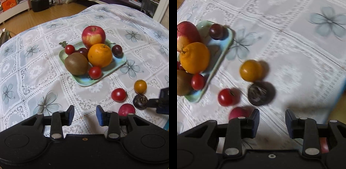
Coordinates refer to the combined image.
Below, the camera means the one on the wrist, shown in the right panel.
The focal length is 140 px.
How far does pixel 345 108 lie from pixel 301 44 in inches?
4.99

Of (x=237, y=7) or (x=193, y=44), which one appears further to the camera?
(x=237, y=7)

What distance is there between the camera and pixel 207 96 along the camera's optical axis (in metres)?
0.275

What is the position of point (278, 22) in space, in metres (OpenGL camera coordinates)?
(0.032, 0.121, -0.244)

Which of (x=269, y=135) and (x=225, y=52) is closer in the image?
(x=269, y=135)

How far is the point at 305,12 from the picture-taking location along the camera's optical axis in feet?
0.748

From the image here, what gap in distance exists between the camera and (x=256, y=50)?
0.822 ft

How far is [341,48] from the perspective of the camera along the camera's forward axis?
0.194m

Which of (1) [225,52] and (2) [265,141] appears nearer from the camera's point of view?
(2) [265,141]

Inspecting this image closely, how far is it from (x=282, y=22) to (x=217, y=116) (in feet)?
0.727

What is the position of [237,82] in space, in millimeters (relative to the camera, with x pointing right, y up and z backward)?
(-46, 5, -256)

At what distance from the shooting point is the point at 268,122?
0.712ft

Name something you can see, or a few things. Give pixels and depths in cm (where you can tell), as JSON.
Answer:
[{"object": "pink-red fruit", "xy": [240, 112], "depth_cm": 21.2}, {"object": "lace tablecloth", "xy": [306, 13]}]

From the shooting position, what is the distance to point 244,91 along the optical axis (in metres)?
0.246

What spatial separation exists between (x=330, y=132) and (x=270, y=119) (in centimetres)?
14.4

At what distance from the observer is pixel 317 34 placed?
8.34 inches

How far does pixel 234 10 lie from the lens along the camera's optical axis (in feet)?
0.975

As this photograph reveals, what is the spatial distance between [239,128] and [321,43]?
0.636 feet
